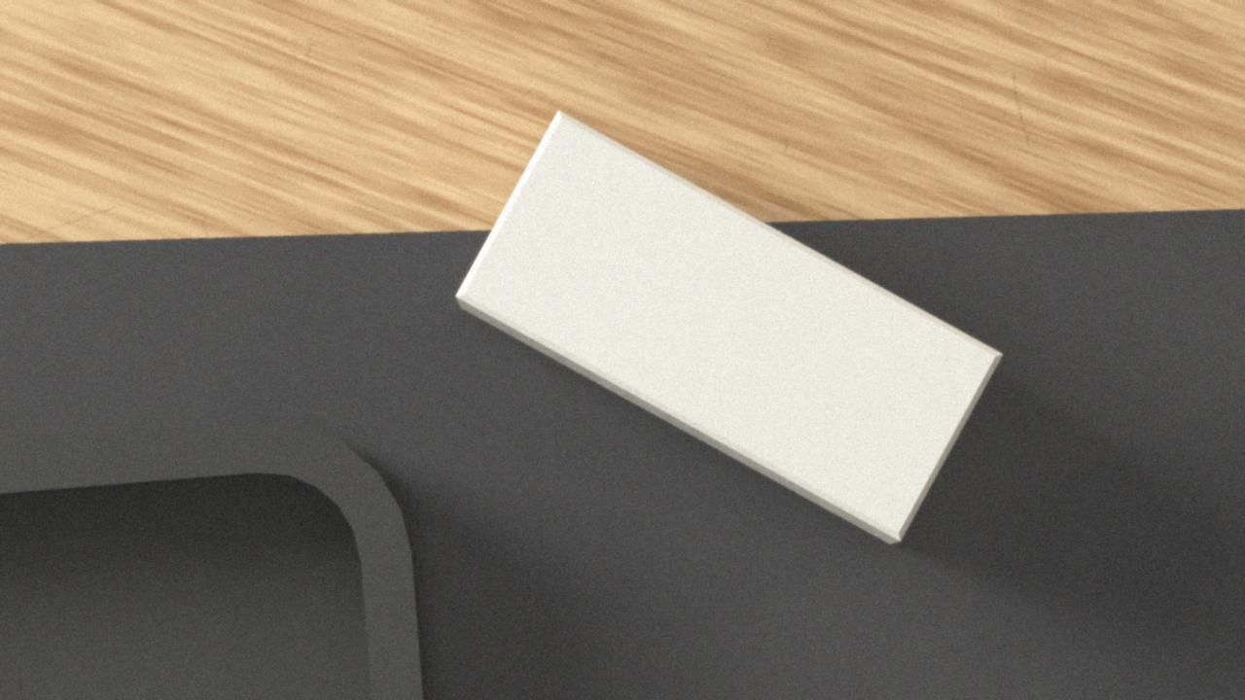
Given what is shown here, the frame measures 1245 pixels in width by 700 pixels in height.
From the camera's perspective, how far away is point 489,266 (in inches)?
29.64

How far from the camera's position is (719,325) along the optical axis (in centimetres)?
75.3

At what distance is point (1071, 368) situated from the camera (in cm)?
78.2

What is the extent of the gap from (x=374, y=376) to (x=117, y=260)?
0.132 feet

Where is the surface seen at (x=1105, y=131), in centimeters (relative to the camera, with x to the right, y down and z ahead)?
(6.9, -3.1, 78.7)

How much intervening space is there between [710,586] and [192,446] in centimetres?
7.7

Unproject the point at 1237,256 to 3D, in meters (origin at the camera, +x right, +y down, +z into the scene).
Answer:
(0.087, -0.013, 0.783)

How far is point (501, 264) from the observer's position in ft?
2.47

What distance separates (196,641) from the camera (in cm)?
77.7

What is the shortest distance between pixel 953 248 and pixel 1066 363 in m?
0.02

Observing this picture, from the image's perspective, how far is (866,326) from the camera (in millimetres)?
753

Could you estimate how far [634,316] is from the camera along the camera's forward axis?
75.3 centimetres

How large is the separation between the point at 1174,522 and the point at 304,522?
0.12 meters

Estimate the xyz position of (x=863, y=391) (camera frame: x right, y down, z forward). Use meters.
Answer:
(0.033, 0.006, 0.752)

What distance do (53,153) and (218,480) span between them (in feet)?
0.17

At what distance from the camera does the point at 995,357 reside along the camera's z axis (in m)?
0.75

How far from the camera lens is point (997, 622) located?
30.74 inches

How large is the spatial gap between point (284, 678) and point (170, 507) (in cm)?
2.9
